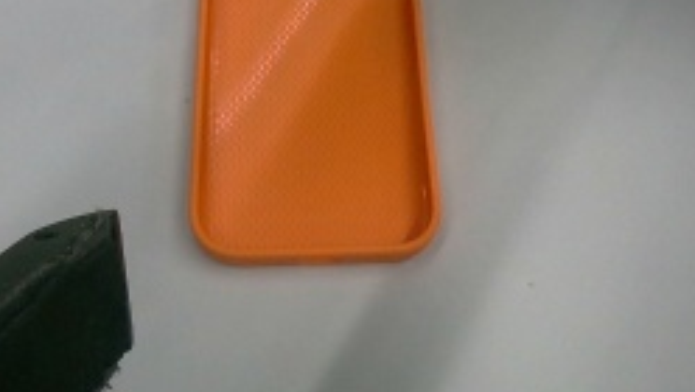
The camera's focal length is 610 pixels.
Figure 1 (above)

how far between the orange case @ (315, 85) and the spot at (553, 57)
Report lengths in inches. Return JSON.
{"estimate_in": 3.5}

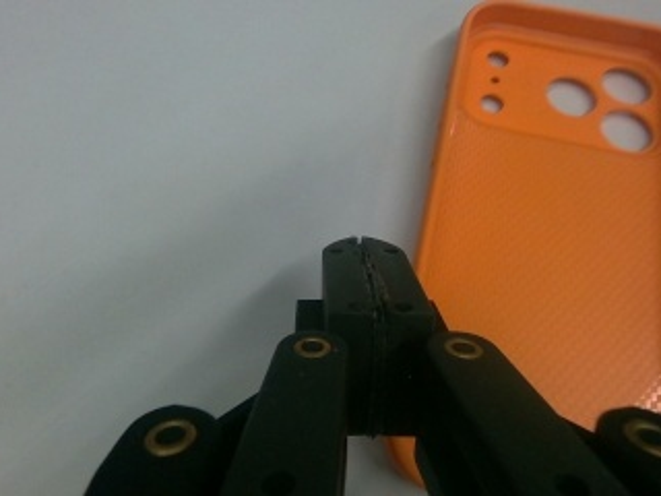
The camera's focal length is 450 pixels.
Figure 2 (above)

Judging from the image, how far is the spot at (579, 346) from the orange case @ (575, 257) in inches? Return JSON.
{"estimate_in": 1.0}

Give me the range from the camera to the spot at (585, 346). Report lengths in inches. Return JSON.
{"estimate_in": 4.6}

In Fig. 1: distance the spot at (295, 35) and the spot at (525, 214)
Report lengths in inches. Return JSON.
{"estimate_in": 3.9}

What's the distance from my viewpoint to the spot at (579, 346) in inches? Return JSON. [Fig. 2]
{"estimate_in": 4.6}

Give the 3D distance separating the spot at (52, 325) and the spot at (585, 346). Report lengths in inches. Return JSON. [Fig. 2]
{"estimate_in": 5.6}

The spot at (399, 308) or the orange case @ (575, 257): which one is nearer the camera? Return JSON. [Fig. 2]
{"estimate": "spot at (399, 308)"}

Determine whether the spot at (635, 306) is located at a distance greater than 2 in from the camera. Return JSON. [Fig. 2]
{"estimate": true}

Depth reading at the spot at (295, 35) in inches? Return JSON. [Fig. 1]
{"estimate_in": 8.4}

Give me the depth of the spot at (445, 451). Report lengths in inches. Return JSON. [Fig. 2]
{"estimate_in": 2.5}

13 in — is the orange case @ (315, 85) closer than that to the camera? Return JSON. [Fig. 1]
{"estimate": true}

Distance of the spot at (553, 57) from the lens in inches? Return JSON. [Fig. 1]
{"estimate_in": 8.7}

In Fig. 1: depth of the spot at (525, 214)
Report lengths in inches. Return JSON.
{"estimate_in": 7.8}

